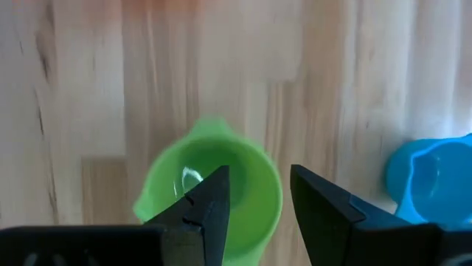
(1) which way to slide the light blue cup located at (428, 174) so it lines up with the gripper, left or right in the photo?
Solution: left
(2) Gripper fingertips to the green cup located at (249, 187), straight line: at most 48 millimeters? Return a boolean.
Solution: false
